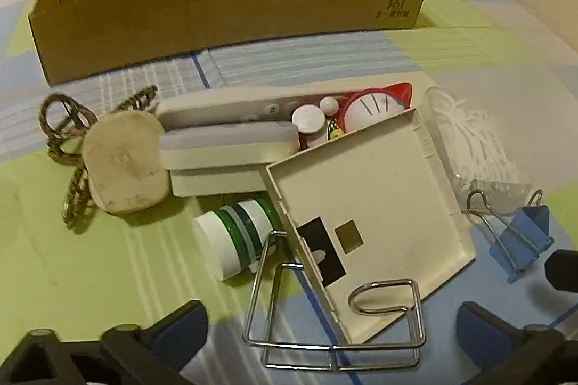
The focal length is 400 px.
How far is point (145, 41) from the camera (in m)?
0.25
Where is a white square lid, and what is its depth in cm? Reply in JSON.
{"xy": [371, 216], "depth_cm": 18.4}
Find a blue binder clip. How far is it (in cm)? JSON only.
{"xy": [522, 237], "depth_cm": 18.8}
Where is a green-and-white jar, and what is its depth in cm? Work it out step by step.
Position in the image: (237, 237)
Edges: (226, 205), (255, 264)
Size in the image = sqrt((255 - 226)**2 + (264 - 205)**2) = 66 px
Real size ~ 2.9 cm
Distance from the camera = focal length * real size / size in the image = 400 * 2.9 / 66 = 17.6 cm
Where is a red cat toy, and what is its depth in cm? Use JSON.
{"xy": [375, 104], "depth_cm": 20.5}
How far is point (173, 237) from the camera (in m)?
0.19
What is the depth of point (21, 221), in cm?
17.3
